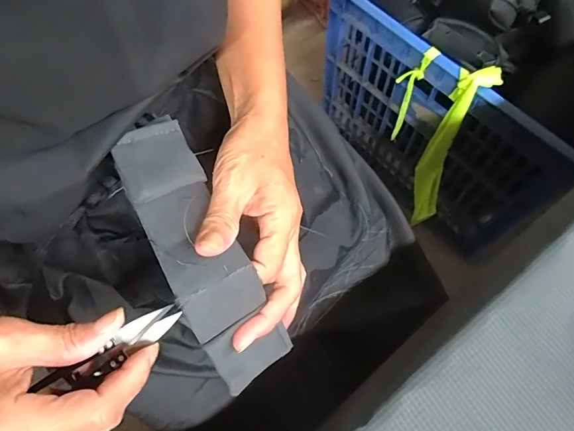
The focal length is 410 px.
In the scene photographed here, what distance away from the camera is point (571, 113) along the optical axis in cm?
77.6

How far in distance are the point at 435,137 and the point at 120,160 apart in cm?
71.4

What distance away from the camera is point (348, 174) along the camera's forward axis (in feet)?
1.298

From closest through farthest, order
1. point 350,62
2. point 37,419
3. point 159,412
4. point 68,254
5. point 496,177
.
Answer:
point 37,419 → point 68,254 → point 159,412 → point 496,177 → point 350,62

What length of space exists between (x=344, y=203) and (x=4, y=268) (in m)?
0.298

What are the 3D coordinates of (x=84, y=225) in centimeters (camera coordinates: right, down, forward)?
(-14.3, 0.7, 28.8)

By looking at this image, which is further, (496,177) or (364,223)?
(496,177)

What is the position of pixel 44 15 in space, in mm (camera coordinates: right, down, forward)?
(-79, -65, 133)

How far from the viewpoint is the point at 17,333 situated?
0.185 meters

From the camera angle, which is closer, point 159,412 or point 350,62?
point 159,412

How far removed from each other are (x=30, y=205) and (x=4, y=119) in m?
0.080

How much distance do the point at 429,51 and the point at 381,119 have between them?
281 mm

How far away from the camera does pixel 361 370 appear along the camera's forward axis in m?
0.375

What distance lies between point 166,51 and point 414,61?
70.5 centimetres

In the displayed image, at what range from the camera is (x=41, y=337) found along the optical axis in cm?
19.1

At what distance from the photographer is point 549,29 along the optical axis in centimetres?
80.9

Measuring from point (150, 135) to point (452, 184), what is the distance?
2.978 ft

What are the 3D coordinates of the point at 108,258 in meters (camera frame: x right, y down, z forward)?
(-0.129, 0.031, 0.295)

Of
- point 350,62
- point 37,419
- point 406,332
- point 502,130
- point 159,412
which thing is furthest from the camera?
point 350,62

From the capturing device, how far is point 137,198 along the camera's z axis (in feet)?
0.743

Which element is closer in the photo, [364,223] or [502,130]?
[364,223]

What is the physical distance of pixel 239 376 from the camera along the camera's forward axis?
238mm

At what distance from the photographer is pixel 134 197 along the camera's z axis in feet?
0.743
